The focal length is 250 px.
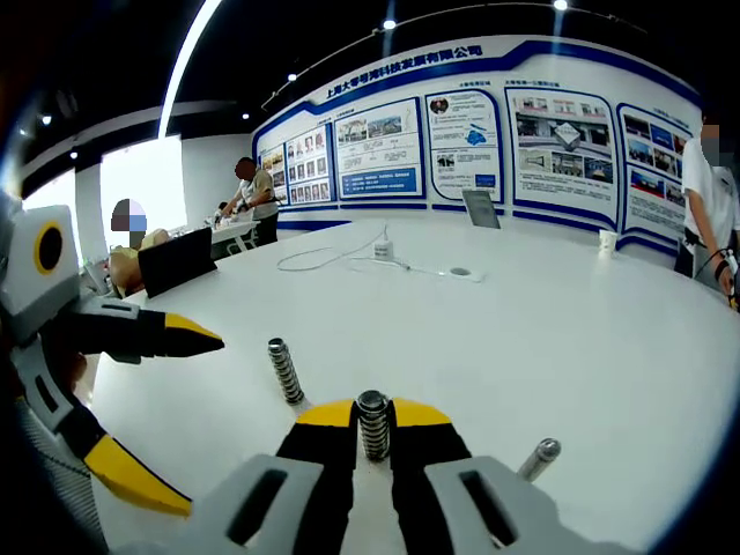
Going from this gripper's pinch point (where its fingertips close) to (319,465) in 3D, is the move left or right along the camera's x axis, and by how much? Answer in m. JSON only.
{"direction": "left", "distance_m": 0.018}

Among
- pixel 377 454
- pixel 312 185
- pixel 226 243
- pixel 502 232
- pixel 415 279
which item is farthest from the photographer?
pixel 312 185

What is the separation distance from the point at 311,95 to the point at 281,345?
3688mm

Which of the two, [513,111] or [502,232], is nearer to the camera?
[502,232]

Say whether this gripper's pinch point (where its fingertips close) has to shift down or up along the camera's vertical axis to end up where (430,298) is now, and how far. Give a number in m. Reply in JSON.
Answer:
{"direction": "up", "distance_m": 0.043}

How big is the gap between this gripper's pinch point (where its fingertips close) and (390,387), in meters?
0.066

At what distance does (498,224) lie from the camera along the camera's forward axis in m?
1.368

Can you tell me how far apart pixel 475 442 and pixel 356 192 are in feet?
9.477

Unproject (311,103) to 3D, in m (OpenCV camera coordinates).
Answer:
(-0.870, -2.530, 2.594)

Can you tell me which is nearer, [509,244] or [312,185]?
[509,244]

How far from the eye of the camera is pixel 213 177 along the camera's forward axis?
3.465m

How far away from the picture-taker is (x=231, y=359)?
22.3 centimetres

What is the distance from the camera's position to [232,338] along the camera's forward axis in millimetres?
261

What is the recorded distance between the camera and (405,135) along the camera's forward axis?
2.073 meters

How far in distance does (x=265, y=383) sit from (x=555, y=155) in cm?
218.4

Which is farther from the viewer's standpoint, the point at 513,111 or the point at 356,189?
the point at 356,189

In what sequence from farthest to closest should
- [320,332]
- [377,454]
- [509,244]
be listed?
[509,244] > [320,332] > [377,454]

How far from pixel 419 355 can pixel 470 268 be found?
11.13 inches

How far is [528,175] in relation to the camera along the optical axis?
4.994 feet

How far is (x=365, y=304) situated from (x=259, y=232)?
2.406m

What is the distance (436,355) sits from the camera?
0.222 meters

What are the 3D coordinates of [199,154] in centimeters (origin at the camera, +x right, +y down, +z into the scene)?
(-319.3, -240.4, 309.3)

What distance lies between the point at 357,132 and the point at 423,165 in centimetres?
93.9

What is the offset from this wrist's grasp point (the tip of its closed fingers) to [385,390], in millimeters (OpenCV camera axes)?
(5, 23, 59)

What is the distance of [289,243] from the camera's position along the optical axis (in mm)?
797

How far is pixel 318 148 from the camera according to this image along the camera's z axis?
9.327ft

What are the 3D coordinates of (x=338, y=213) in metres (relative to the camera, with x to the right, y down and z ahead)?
(-0.472, -0.948, 3.055)
